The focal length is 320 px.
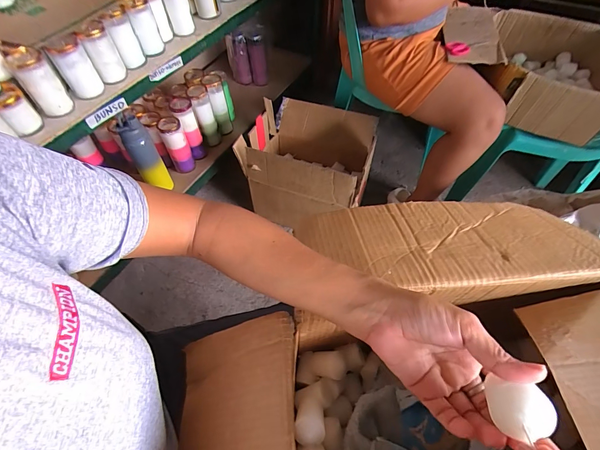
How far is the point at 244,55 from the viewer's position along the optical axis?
1.45 metres

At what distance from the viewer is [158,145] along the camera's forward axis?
1119 mm

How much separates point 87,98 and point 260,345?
0.74 metres

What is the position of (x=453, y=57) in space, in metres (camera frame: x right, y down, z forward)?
(0.414, -0.454, 0.869)

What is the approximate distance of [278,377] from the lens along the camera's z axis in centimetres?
29.6

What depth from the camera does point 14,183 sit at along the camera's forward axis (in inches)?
7.92

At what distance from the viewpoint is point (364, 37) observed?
0.93 m

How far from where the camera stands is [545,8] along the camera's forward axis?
1.12 m

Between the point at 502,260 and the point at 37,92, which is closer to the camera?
the point at 502,260

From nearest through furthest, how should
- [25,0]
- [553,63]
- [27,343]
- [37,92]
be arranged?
[27,343] < [37,92] < [25,0] < [553,63]

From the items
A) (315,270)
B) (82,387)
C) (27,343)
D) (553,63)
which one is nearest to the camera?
(27,343)

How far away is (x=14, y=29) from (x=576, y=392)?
1.19m

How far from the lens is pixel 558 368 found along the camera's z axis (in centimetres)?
32.2

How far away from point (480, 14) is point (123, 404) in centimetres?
131.8

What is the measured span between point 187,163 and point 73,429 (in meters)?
1.06

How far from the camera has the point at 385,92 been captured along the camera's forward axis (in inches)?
38.59

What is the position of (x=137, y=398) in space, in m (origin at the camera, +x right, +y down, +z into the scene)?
(-0.122, 0.131, 0.242)

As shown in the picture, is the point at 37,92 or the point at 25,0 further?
the point at 25,0

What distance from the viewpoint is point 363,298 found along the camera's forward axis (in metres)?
0.28

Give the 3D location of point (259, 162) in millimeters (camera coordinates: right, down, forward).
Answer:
(-130, -200, 1025)

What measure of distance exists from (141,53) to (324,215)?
28.43 inches

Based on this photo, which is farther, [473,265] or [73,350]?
[473,265]

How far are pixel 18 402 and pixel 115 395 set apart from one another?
55mm
